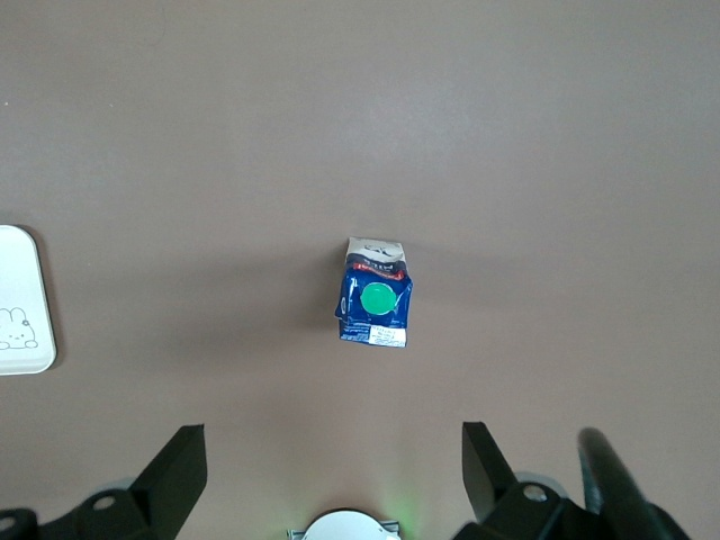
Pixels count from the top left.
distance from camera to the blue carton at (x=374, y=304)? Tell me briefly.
Depth: 43.5 cm.
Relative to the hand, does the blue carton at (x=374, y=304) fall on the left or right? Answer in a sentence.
I'd say right.
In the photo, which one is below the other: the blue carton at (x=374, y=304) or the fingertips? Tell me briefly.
The fingertips appear below the blue carton at (x=374, y=304) in the photo.
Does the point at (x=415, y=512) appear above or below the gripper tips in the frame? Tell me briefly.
In the frame, the point at (x=415, y=512) is below the gripper tips.
